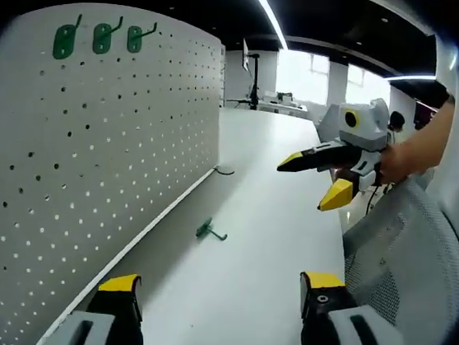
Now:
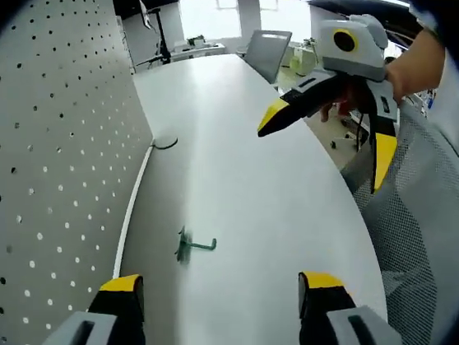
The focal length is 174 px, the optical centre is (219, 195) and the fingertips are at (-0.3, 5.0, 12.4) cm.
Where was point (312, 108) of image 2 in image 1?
[322, 165]
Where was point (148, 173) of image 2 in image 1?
[201, 185]
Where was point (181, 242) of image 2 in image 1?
[204, 226]
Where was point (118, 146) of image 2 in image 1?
[187, 159]
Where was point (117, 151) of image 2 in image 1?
[185, 161]
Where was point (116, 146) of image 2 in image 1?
[185, 158]
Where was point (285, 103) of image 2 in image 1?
[301, 155]
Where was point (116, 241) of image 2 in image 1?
[149, 220]
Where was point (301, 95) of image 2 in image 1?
[313, 153]
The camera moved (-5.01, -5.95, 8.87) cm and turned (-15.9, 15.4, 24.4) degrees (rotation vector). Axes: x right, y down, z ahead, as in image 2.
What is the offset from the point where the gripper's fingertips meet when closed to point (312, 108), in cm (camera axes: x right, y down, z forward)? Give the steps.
In image 1: (322, 165)
Lens distortion: large, but it has little effect on this depth
Without the rotation = (322, 165) rotated by (15.9, -15.4, -24.4) degrees = (244, 86)
Shift in x = 244 - 312 = -68 px
Pixels from centre = 244 - 219 = 25 px
Depth = (focal length * move right - pixels from centre * move ahead) / shift = (174 * (-5.01) - 25 * 8.87) / (-68) = (-871.74 - 221.75) / (-68) = -1093.49 / (-68) = 16.1 cm
Right of the camera ≈ 10.8 cm
Down from the camera ≈ -10.0 cm
Offset = (right, down, depth) - fingertips = (10.8, -10.0, 16.1) - (-0.3, 5.0, 12.4) = (11.1, -15.0, 3.7) cm
Would the fingertips close on that exact spot? no
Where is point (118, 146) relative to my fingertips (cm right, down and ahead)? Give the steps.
In image 1: (187, 159)
Lens distortion: too large to triangulate
Estimated depth ≈ 22.1 cm
Right of the camera ≈ -15.0 cm
Down from the camera ≈ -7.3 cm
Offset = (right, down, depth) - fingertips = (-15.0, -7.3, 22.1) - (-0.3, 5.0, 12.4) = (-14.7, -12.3, 9.7) cm
Would the fingertips close on that exact spot? no
